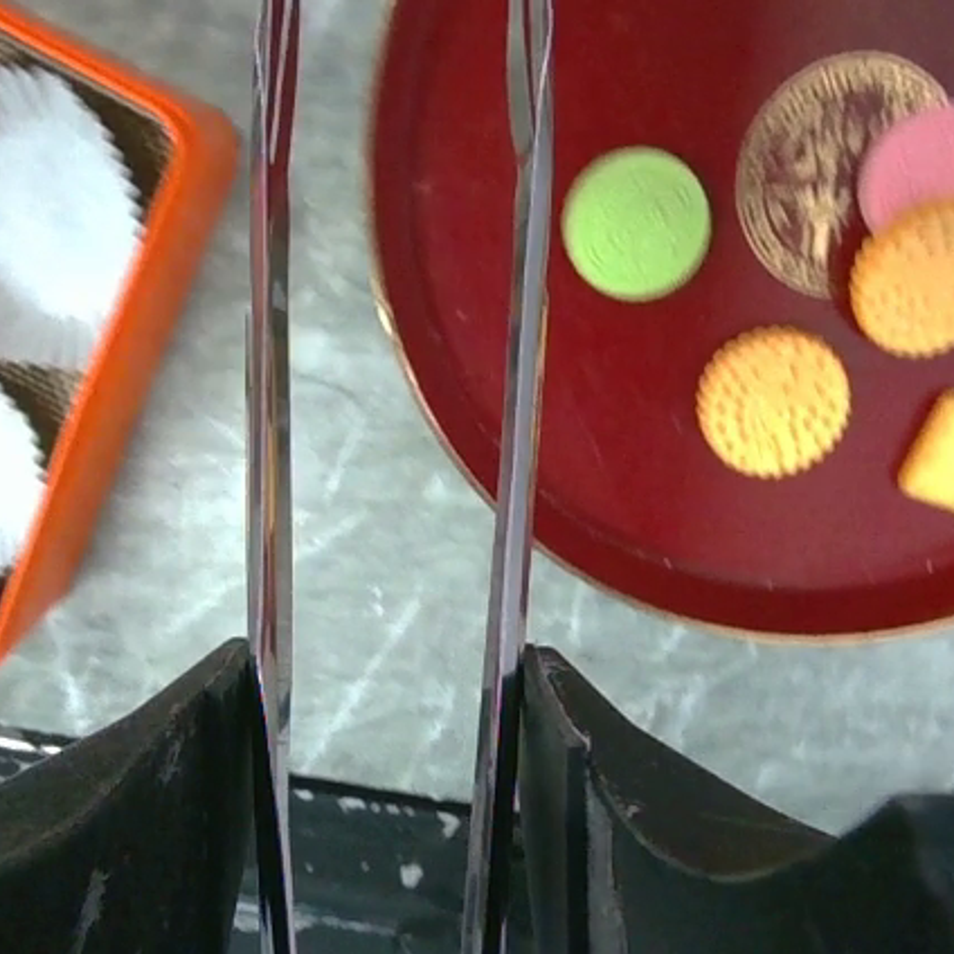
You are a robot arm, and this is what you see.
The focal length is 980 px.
Distance of the pink cookie at (939, 156) from the lens? (in millimeters) 294 mm from the camera.
How wide does the hand have to open to take the green cookie at (633, 203)? (in millimeters) I'd estimate 45 mm.
Can you tell me which is farther away, the green cookie at (633, 203) or the red plate? I think the red plate.
